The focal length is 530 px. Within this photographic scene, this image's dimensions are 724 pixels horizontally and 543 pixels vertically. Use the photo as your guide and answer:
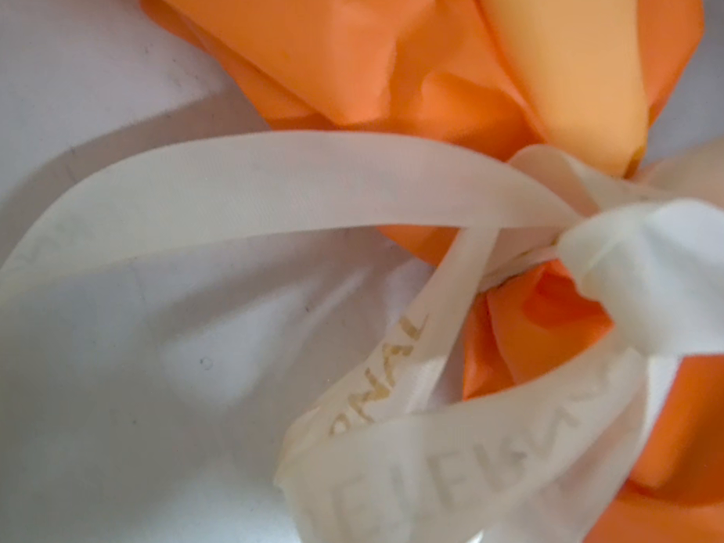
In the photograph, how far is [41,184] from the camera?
0.139 metres

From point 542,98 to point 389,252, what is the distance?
0.181 feet

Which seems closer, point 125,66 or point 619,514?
point 619,514

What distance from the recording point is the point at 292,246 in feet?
0.477

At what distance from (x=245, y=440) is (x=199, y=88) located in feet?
0.301

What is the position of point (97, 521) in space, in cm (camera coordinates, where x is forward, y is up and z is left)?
(13.6, -6.3, 7.1)

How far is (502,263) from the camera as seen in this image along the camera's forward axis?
5.01 inches

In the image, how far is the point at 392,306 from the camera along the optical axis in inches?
5.85

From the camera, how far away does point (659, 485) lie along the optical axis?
0.112 m

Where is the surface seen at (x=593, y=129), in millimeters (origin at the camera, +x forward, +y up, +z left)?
(117, 29, -50)

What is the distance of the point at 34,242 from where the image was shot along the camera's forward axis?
5.34 inches

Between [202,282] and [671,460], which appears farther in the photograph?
[202,282]

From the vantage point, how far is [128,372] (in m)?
0.139

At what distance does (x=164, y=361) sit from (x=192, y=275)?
0.023m

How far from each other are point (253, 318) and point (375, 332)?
34 mm

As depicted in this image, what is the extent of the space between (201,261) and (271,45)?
5.7cm

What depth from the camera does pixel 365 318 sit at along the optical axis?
147 mm

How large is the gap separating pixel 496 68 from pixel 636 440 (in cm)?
7.7

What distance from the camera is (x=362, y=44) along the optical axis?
114mm

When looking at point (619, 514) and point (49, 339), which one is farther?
point (49, 339)

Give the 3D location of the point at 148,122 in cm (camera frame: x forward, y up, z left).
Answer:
(14.3, 3.8, 5.9)
